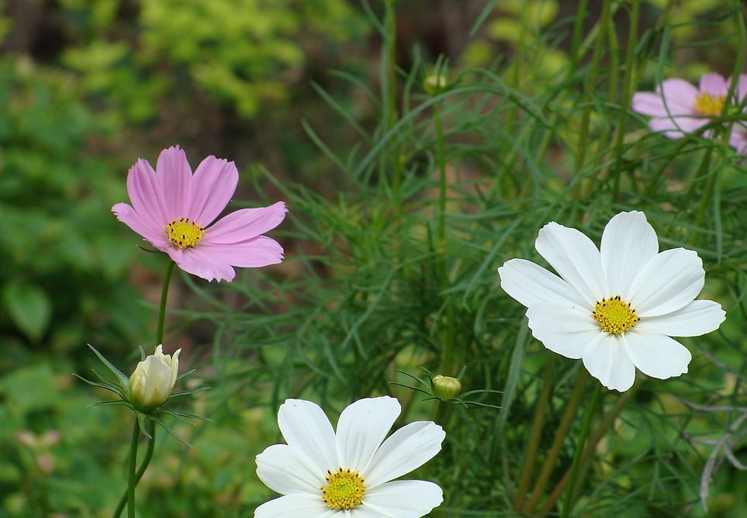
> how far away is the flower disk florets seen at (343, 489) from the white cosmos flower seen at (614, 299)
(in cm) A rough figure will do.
Around 11 centimetres
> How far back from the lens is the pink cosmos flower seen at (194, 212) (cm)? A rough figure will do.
Around 49 centimetres
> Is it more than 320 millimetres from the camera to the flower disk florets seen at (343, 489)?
Yes
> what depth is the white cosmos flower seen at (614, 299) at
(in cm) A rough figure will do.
Around 46 centimetres
